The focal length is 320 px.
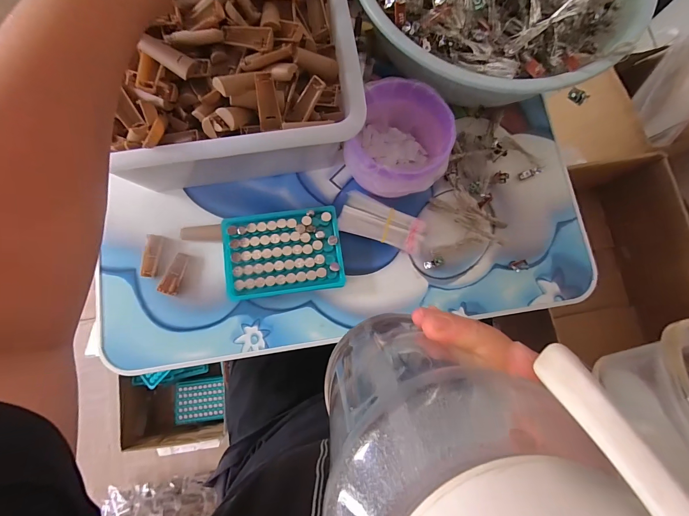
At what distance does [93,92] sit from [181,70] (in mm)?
109

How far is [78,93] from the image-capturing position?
7.76 inches

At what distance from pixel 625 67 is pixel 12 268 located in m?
1.327

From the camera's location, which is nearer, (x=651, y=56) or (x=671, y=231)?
(x=671, y=231)

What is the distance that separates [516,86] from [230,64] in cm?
29.0

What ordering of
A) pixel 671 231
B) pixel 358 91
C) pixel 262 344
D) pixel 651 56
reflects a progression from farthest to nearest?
pixel 651 56 > pixel 671 231 > pixel 262 344 > pixel 358 91

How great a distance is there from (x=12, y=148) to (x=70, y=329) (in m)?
0.109

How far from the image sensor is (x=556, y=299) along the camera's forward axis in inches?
15.38

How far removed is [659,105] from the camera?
2.702ft

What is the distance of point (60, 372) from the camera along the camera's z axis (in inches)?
7.58

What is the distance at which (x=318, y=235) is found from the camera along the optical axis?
1.225 feet

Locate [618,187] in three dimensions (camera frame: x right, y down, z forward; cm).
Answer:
(53.4, -13.7, 63.2)

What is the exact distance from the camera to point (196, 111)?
0.300m

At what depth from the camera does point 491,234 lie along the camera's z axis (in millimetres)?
380

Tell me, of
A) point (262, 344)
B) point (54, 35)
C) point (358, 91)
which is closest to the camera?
point (54, 35)

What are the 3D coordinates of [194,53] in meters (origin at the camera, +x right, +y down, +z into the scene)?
(-0.141, -0.192, 0.304)

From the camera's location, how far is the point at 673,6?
847 millimetres

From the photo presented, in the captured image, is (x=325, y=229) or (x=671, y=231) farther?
(x=671, y=231)

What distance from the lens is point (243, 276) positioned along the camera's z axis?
36.4cm

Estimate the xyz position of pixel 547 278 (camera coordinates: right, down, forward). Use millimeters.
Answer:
(246, 25, 393)

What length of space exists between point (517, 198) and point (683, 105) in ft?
2.506

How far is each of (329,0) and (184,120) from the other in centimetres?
19.0
